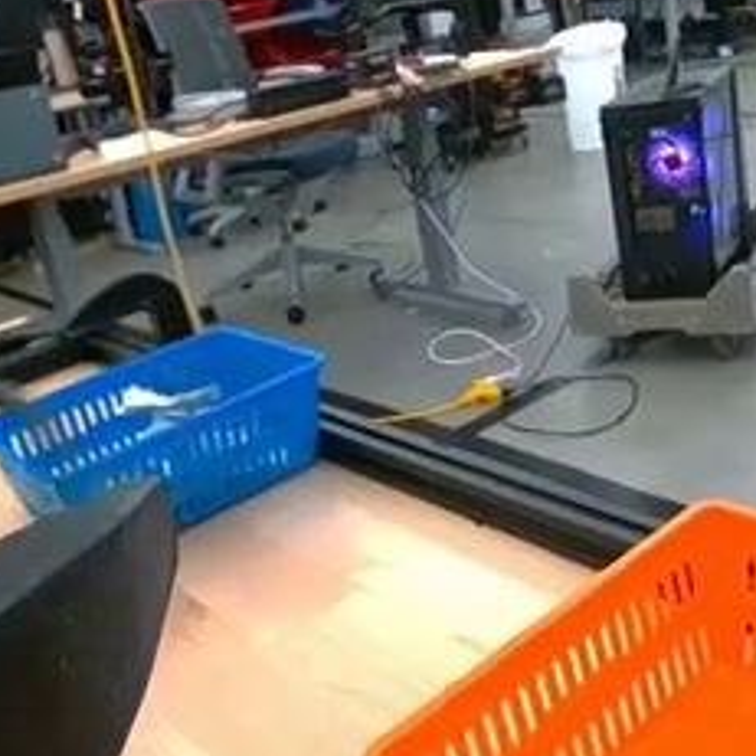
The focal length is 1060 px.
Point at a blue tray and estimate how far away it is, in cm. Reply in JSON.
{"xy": [230, 459], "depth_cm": 52.0}
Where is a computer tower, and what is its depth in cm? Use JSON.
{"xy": [675, 126], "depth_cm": 237.2}
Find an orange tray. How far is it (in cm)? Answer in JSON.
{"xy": [718, 751], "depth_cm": 32.0}
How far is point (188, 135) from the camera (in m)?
2.24
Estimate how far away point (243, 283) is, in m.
3.55
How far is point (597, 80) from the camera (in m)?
3.61
